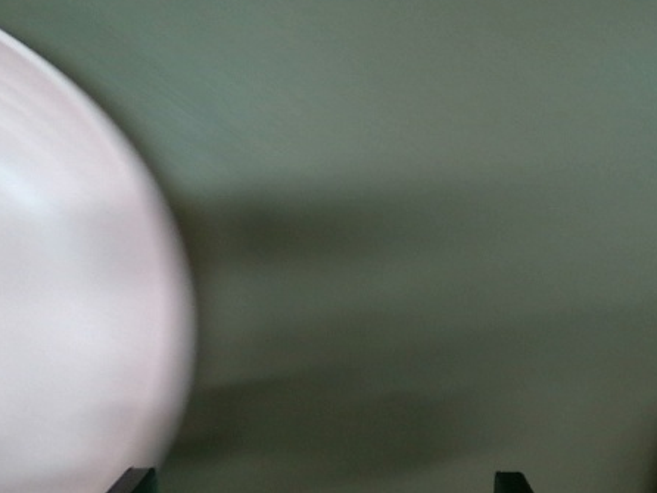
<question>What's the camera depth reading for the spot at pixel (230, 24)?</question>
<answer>Roughly 20.4 cm.</answer>
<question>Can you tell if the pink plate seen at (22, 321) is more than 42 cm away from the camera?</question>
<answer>no</answer>
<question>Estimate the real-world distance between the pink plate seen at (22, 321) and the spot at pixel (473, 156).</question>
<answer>~17.5 cm</answer>
